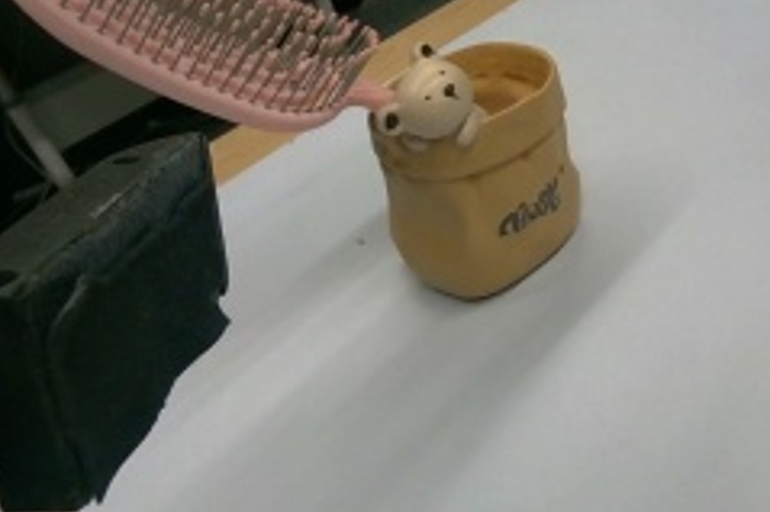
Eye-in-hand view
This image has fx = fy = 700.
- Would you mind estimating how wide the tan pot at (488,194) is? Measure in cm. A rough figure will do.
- 7 cm
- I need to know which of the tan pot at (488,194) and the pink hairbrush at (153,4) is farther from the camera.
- The tan pot
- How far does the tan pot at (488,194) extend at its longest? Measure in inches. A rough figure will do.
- 4 in
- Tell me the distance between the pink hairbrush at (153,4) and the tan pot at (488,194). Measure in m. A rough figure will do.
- 0.13 m
